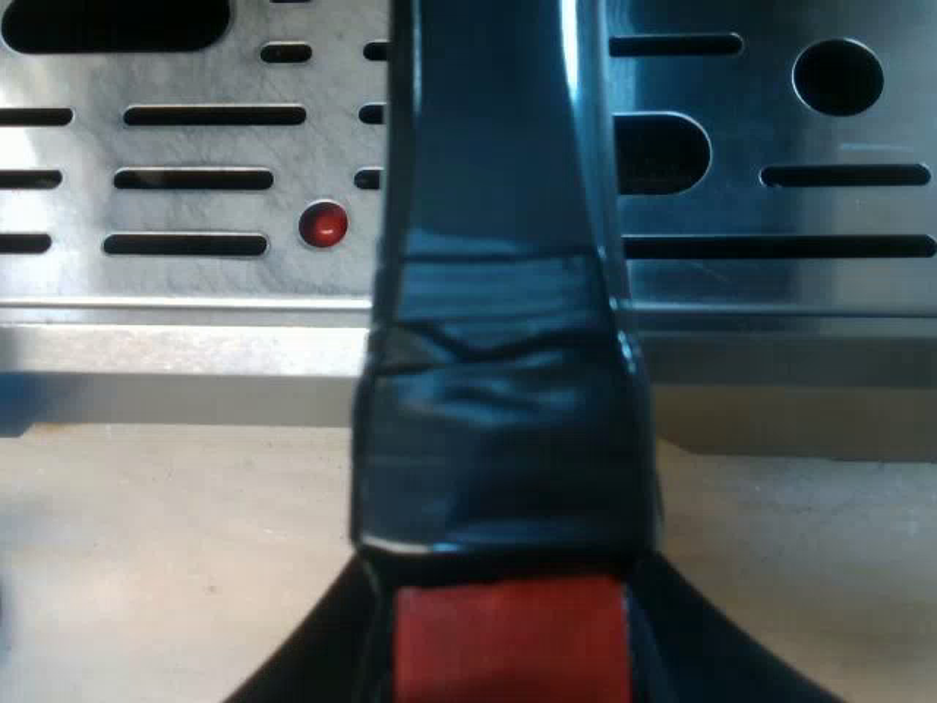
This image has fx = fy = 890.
Question: How far from the camera would you say the small red float button seen at [324, 224] is (centimetres)? Roughly is fine.
Answer: Approximately 20cm.

Question: Given the taped dark handle seen at [498, 293] and the slotted steel tray seen at [191, 147], return the one closer to the camera.
Answer: The taped dark handle.

Question: The small red float button seen at [324, 224] — how wide is it in reality (centimetres)? Roughly is fine.
Answer: Approximately 1cm.

Question: Compute the norm of the vector from the slotted steel tray seen at [191, 147] to the small red float button seen at [324, 224]. Use centimetres. Roughly is fine.
Answer: Approximately 4cm.

